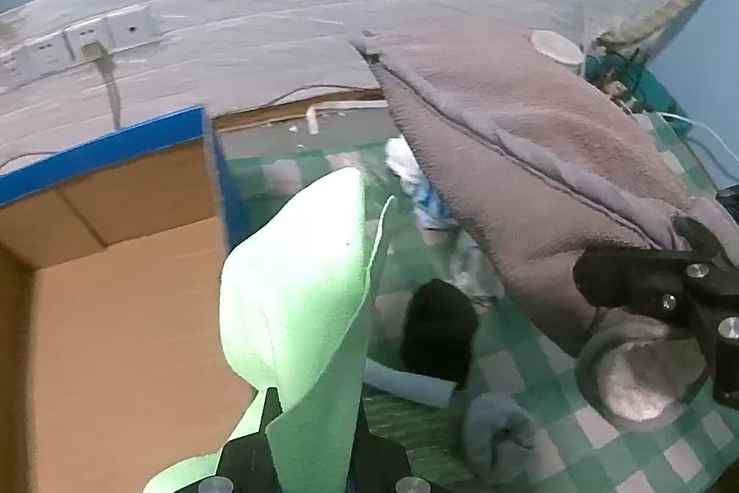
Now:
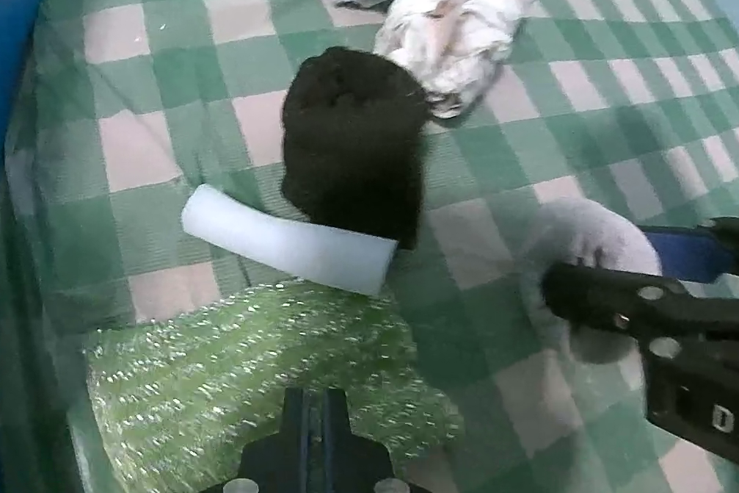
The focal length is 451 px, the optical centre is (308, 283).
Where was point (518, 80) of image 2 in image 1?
hidden
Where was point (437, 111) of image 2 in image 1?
[483, 303]
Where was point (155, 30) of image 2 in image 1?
hidden
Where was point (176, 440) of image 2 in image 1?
hidden
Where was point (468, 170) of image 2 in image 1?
[500, 333]
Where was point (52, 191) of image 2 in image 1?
hidden
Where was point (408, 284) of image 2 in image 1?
[468, 398]
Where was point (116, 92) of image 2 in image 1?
hidden
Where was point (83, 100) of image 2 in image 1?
hidden
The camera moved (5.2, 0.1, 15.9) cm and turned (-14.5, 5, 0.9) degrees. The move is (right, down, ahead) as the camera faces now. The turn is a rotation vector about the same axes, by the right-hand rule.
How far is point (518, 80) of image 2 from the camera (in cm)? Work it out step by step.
Same point in image 1: hidden, so can't triangulate
Depth ≈ 20.3 cm
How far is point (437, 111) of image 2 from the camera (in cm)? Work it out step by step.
Same point in image 1: (483, 303)
Lens distortion: too large to triangulate
Depth ≈ 17.4 cm
